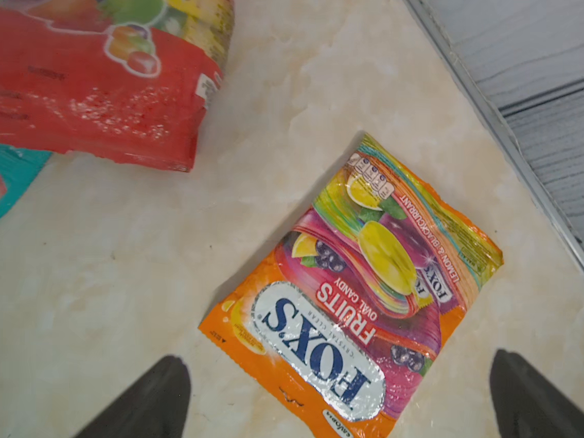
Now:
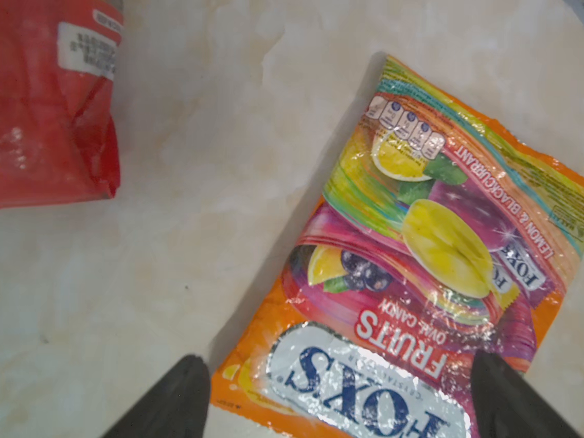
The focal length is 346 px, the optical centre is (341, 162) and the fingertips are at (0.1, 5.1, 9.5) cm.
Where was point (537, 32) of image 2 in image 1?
[464, 141]
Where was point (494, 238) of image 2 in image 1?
[419, 259]
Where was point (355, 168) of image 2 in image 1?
[335, 192]
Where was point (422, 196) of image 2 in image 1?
[374, 219]
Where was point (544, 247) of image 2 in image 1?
[453, 274]
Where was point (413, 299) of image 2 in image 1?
[358, 283]
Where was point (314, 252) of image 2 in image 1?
[299, 237]
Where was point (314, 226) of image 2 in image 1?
[302, 221]
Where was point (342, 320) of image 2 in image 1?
[309, 285]
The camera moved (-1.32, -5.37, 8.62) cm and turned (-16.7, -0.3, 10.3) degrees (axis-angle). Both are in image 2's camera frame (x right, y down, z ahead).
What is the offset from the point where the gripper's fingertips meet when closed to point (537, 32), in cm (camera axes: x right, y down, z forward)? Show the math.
Match in image 1: (464, 141)
Lens distortion: small
Corrected for the turn = (464, 141) rotated by (16.7, 0.3, -10.3) degrees = (459, 11)
Shift in x = 459 - 537 = -78 px
Pixels from centre = 459 - 341 = 118 px
Depth = (focal length × move right - pixels from centre × move ahead) / shift = (346 × (-1.32) - 118 × 8.62) / (-78) = (-456.72 - 1017.16) / (-78) = -1473.88 / (-78) = 18.9 cm
Right of the camera ≈ 10.7 cm
Down from the camera ≈ -6.7 cm
From the fingertips = (right, down, depth) - fingertips = (10.7, -6.7, 18.9) - (0.1, 5.1, 9.5) = (10.6, -11.8, 9.4) cm
Between the fingers? no
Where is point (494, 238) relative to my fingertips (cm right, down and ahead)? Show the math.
Match in image 1: (419, 259)
Lens distortion: small
Corrected for the turn = (419, 259) rotated by (16.7, 0.3, -10.3) degrees = (425, 141)
Shift in y = 141 - 238 = -97 px
Pixels from centre = 141 - 162 = -21 px
Depth = (focal length × move down - pixels from centre × move ahead) / shift = (346 × (-5.37) - (-21) × 8.62) / (-97) = (-1858.02 - (-181.02)) / (-97) = -1677 / (-97) = 17.3 cm
Right of the camera ≈ 7.6 cm
Down from the camera ≈ 3.5 cm
From the fingertips = (right, down, depth) - fingertips = (7.6, 3.5, 17.3) - (0.1, 5.1, 9.5) = (7.5, -1.6, 7.8) cm
Between the fingers? no
